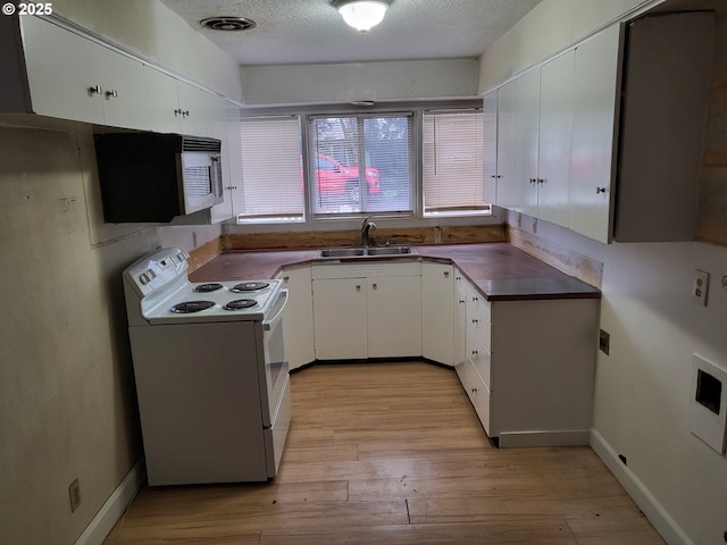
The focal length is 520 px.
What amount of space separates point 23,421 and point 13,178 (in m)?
0.83

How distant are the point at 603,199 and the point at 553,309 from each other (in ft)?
2.66

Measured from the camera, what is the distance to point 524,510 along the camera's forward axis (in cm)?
238

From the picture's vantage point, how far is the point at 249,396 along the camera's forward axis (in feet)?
8.43

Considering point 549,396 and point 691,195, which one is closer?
point 691,195

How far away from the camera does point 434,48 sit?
3.79 metres

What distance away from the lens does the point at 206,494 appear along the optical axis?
260 centimetres

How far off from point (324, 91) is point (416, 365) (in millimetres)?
2335

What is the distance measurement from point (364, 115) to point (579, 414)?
9.57 feet

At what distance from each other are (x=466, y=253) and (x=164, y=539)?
2.81 meters

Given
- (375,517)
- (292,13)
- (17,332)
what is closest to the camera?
(17,332)

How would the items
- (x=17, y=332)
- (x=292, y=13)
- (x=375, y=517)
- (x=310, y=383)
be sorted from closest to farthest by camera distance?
(x=17, y=332) → (x=375, y=517) → (x=292, y=13) → (x=310, y=383)

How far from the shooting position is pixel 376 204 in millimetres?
4645

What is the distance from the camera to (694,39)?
1.91m

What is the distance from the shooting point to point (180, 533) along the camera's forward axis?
7.61 ft

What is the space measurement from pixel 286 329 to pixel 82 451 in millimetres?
1932

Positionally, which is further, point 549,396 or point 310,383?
point 310,383

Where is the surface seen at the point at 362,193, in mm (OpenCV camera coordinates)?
(-5, -700, 4617)

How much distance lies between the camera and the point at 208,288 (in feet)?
10.00

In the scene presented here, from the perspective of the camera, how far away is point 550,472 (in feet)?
8.71

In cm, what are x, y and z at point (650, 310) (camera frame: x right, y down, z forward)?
(124, 17, 226)

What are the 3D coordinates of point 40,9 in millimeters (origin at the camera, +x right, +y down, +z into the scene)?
(-945, -769, 1522)
